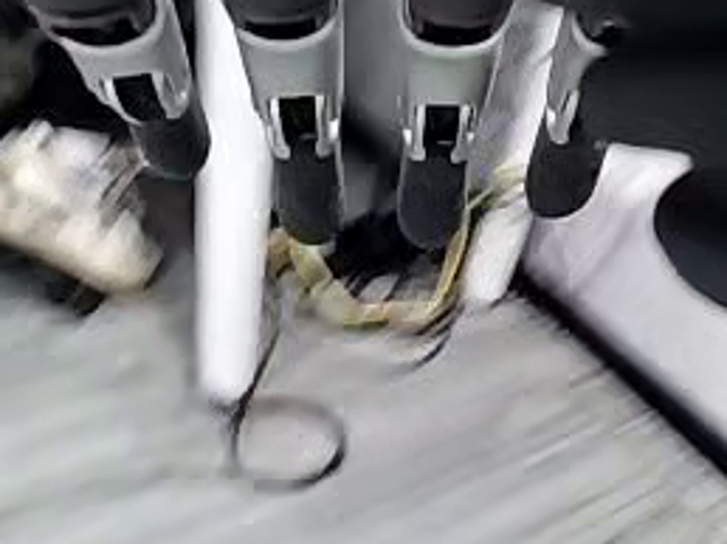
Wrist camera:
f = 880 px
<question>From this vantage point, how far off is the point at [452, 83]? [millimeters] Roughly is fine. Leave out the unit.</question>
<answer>154</answer>
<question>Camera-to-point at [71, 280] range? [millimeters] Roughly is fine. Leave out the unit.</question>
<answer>1039</answer>
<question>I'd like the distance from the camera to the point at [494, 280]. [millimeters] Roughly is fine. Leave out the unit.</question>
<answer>1118</answer>
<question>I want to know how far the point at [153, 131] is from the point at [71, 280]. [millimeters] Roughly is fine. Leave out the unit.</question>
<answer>922</answer>
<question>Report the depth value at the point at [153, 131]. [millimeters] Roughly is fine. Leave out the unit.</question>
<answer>166</answer>
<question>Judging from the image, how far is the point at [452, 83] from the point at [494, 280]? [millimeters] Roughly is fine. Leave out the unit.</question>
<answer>977</answer>
